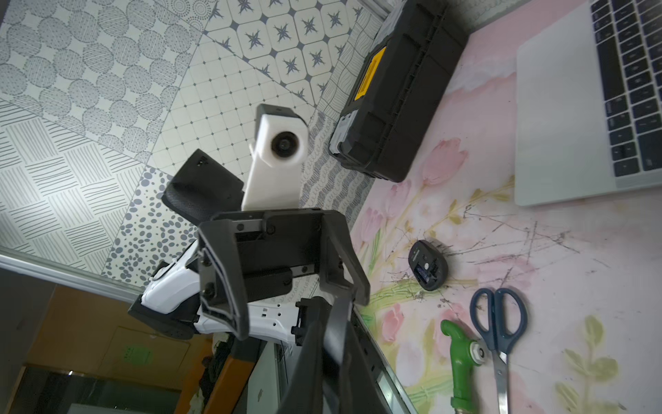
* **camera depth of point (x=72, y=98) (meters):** 0.539
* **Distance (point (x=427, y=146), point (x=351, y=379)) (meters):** 0.587
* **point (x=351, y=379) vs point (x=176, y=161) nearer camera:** point (x=351, y=379)
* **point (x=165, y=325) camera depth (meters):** 0.422
